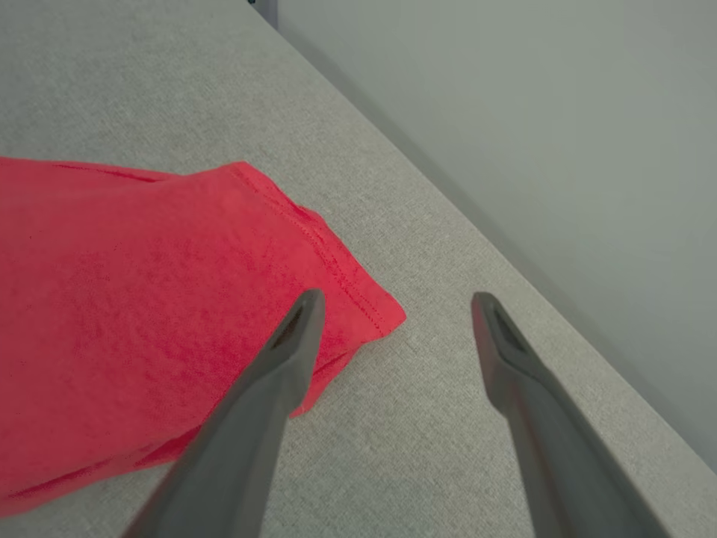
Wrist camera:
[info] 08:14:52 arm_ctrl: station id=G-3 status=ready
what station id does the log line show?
G-3
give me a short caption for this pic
gripper reaching toward a folded red cloth
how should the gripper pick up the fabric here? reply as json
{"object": "red fabric", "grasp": "pinch a corner or edge between the fingers", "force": "gentle", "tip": "lift slowly so it doesn't snag or slip"}
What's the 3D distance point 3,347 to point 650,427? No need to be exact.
I get 41 cm.
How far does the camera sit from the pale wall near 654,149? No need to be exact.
Somewhere near 31 cm.
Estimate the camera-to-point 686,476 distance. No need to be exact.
Roughly 26 cm from the viewpoint.
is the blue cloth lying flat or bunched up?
the cloth is red, not blue, and it's loosely folded
